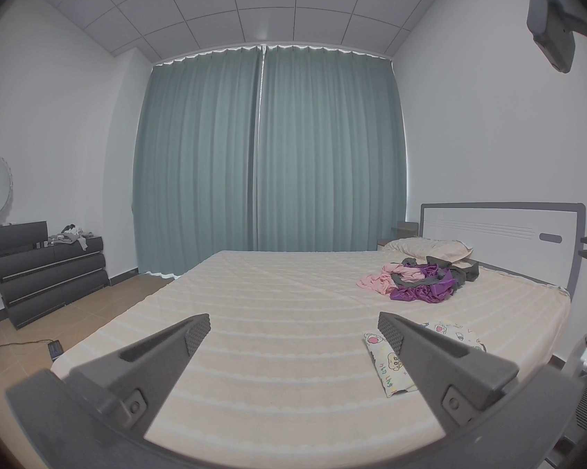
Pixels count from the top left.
Pixel (x=345, y=157) is at a depth of 1.79 metres.
The estimated depth of pixel (x=416, y=243) from the camera is 1.36 metres.
Looking through the camera, pixel (x=243, y=336) is about 0.46 metres away.
The photo places pixel (x=378, y=183) at a depth of 1.86 metres.
From where the picture was taken, pixel (x=137, y=133) is about 1.62 metres away.
Looking through the camera, pixel (x=174, y=308) is about 0.57 metres away.
Pixel (x=150, y=277) appears at a camera distance of 1.88 metres.
